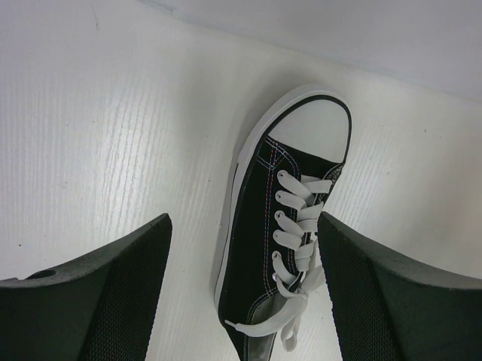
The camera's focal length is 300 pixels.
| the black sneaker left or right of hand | right |
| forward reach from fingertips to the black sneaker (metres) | 0.09 |
